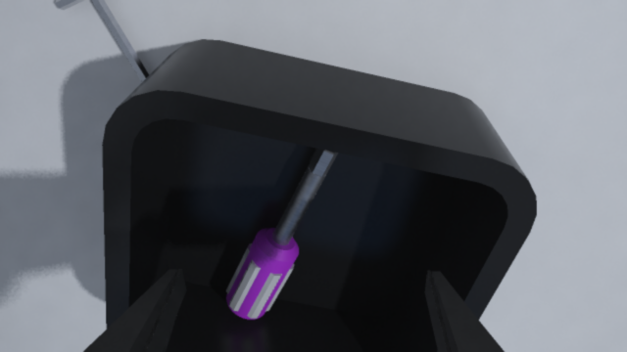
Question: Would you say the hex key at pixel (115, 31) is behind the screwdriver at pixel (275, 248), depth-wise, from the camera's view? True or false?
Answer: false

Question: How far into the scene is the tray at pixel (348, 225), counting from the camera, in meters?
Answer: ~0.191 meters

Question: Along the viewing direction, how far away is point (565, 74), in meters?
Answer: ~0.158 meters

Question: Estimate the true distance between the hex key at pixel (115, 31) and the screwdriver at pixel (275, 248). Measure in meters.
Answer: ~0.093 meters

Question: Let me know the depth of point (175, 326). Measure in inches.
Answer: ~7.5 inches

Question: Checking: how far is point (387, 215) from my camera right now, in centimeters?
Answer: ~18.7 centimeters

